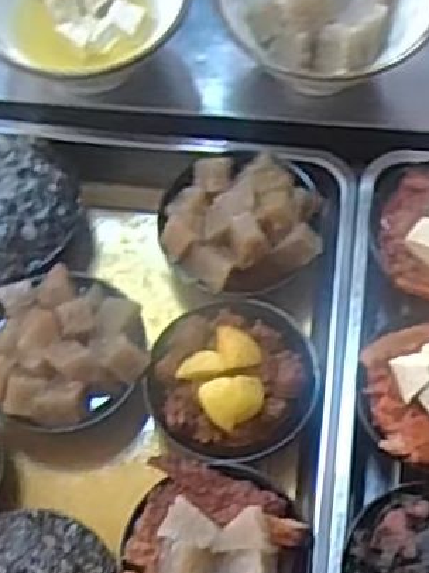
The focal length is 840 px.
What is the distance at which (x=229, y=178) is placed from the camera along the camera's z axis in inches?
28.84

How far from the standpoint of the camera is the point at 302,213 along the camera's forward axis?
2.299 ft

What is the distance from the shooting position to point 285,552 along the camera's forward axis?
57.8cm

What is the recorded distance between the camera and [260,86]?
79.1 centimetres

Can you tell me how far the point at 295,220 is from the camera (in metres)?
0.691

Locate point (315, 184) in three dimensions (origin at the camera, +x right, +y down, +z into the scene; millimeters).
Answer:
(86, -84, 732)

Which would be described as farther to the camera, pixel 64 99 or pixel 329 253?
pixel 64 99

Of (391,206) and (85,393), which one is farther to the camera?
(391,206)

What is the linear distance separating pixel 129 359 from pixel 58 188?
0.557 feet

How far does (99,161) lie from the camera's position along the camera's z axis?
0.769 m

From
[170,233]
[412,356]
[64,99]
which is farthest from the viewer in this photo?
[64,99]

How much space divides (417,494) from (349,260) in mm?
204

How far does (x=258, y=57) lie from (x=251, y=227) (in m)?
0.146

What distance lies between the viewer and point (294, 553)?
0.579 metres

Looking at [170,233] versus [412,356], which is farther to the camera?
[170,233]

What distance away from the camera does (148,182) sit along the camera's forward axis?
30.89 inches

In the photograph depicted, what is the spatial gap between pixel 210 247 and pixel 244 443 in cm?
16.4

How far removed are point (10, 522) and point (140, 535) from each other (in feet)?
0.310

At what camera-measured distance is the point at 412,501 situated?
58.7 cm

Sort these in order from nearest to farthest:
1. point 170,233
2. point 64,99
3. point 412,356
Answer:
1. point 412,356
2. point 170,233
3. point 64,99

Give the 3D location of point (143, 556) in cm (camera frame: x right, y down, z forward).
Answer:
(-5.2, 19.3, 58.2)

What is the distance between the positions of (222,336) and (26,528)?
0.670 ft

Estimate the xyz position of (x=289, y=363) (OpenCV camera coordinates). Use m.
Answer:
(0.058, 0.059, 0.641)
